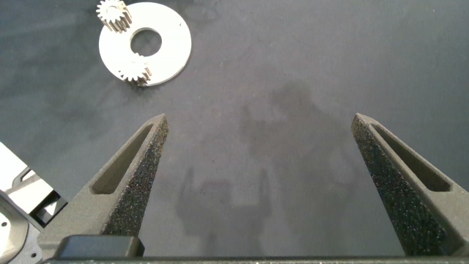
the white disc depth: 37.2 cm.
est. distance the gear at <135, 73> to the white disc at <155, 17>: 10.0 cm.
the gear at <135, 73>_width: 3.7 cm.
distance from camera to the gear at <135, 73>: 34.5 cm.
